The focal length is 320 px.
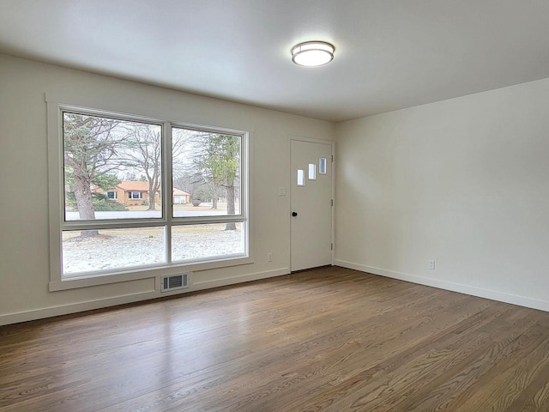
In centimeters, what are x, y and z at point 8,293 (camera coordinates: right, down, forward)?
(-255, 84, 308)

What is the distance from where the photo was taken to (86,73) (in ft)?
11.2

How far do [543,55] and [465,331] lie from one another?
2.61 metres

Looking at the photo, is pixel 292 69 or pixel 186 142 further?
pixel 186 142

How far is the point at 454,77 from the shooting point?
3484 millimetres

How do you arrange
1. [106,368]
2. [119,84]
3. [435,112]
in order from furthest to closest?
1. [435,112]
2. [119,84]
3. [106,368]

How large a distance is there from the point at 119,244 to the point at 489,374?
145 inches

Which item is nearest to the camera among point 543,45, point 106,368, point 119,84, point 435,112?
point 106,368

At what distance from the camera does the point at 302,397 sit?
1.99 metres

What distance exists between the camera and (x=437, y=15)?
7.55 feet

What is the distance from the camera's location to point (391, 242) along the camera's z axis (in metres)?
4.94

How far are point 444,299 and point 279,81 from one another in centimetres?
324

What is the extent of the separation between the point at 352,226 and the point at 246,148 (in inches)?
89.4

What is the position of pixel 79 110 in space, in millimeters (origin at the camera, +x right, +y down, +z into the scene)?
(-2087, -1023, 3441)

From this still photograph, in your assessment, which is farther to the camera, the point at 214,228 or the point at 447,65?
the point at 214,228

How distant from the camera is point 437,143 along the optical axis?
4379mm

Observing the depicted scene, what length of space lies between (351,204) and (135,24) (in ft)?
13.6

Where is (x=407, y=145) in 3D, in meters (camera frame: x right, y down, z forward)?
(1.95, -0.89, 4.73)

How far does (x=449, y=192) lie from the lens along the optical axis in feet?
14.0

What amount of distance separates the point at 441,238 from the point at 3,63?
17.4ft

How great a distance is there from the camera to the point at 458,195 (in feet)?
13.7

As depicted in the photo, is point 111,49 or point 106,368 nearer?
point 106,368

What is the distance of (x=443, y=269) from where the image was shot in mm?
4352
